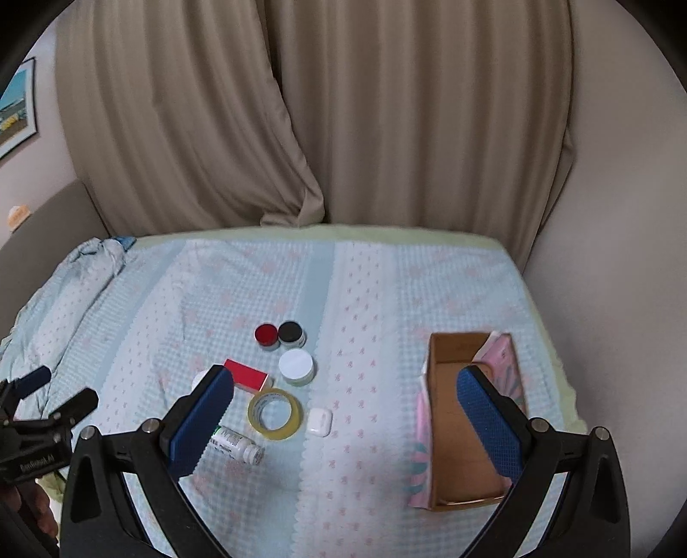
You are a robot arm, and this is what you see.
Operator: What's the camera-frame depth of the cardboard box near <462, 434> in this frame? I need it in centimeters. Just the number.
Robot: 40.4
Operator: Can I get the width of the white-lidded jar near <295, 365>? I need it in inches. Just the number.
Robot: 3.2
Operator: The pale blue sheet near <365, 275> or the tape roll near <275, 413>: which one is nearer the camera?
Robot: tape roll
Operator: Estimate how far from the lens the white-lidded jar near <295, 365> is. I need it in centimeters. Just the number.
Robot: 51.3
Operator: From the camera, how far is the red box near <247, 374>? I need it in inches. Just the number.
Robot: 19.4
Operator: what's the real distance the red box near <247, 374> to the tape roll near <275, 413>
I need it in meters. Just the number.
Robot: 0.098
